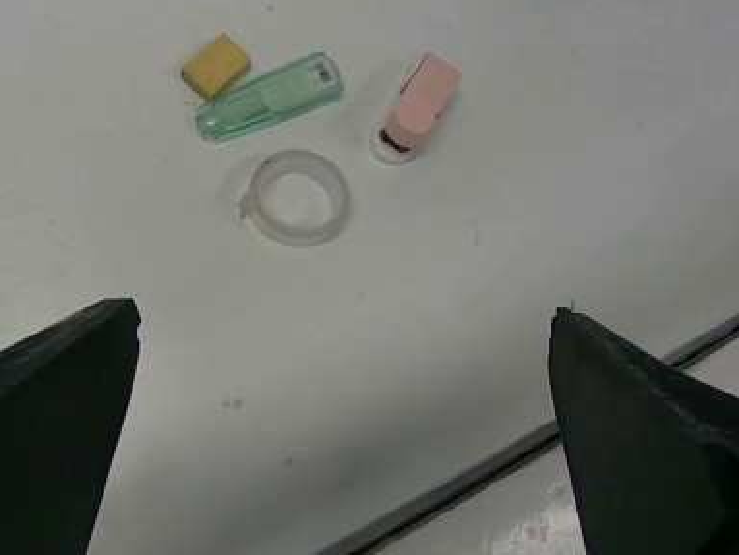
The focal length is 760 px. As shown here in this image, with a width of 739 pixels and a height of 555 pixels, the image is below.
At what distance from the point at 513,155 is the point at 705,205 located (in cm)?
13.8

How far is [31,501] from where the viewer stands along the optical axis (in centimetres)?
10.7

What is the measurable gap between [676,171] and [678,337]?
4.28 inches

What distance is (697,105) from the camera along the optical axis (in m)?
0.504

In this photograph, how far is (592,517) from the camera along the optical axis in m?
0.121

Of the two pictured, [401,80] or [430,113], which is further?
[401,80]

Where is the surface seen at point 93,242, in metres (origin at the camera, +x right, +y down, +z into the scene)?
(-0.136, -0.017, 0.375)

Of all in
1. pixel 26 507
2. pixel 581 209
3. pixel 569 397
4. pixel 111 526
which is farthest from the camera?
pixel 581 209

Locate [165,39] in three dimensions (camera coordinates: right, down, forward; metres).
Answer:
(-0.111, -0.129, 0.406)

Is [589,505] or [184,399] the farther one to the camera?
[184,399]

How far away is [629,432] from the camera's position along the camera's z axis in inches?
4.09

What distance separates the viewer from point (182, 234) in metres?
0.389

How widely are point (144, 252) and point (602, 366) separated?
1.002ft

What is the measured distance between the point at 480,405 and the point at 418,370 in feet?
0.131

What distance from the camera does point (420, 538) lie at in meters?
0.389

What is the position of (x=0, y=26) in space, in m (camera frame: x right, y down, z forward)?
(-0.190, -0.129, 0.382)

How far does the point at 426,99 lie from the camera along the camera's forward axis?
1.331 ft

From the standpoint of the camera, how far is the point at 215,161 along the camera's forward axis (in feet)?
1.316

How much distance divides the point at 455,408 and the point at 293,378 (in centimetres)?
9.0

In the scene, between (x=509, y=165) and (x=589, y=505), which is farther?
(x=509, y=165)

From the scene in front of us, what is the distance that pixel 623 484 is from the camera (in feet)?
0.349

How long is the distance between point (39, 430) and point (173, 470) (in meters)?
0.270

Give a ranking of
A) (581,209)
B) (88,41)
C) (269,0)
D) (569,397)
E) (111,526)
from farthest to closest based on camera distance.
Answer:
(581,209) > (269,0) > (88,41) > (111,526) > (569,397)
